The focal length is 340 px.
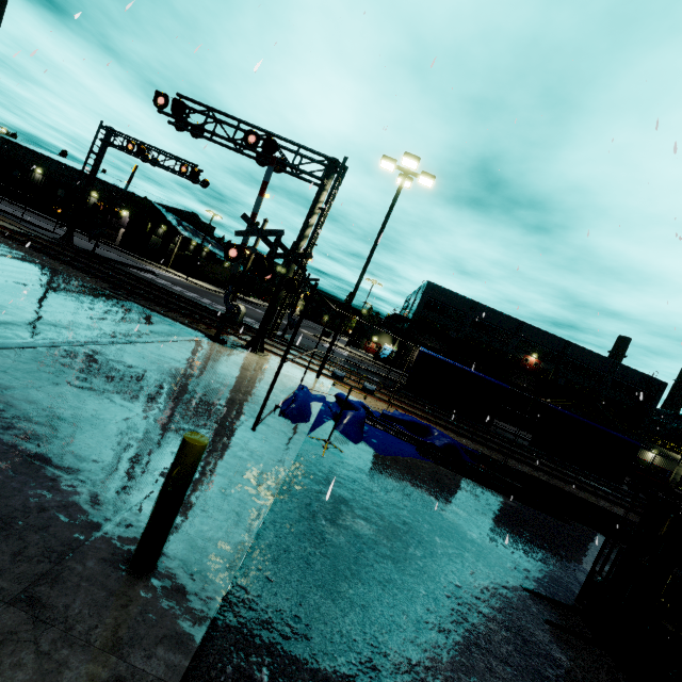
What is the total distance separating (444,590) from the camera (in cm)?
457

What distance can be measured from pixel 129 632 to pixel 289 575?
167cm

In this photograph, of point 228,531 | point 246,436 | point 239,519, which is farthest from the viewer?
point 246,436

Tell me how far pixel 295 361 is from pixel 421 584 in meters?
12.4

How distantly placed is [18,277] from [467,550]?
15.0 m

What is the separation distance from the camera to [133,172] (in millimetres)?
26062

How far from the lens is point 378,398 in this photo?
635 inches

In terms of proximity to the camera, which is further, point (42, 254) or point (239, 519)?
point (42, 254)

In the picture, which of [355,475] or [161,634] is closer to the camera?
[161,634]

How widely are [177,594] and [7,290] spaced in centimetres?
1091

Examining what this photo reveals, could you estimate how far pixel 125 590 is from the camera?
2.64 m

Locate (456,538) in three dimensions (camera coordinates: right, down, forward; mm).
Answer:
(2099, 3589, 6191)

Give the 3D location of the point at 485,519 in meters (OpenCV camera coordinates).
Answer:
(3.26, 4.03, 7.70)

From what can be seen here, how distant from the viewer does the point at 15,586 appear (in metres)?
2.35

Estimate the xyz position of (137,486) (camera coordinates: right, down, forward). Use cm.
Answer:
(-226, 162, 380)

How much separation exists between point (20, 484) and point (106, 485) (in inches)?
27.1

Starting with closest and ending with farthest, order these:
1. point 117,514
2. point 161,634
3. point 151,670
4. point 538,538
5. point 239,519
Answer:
point 151,670 → point 161,634 → point 117,514 → point 239,519 → point 538,538

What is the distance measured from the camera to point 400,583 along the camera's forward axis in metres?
4.33

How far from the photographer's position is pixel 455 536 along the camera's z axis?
6254 millimetres

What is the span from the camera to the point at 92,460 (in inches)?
153

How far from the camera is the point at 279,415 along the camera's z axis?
8.09 metres

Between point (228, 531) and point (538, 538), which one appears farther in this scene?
point (538, 538)

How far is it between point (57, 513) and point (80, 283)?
14.8 m
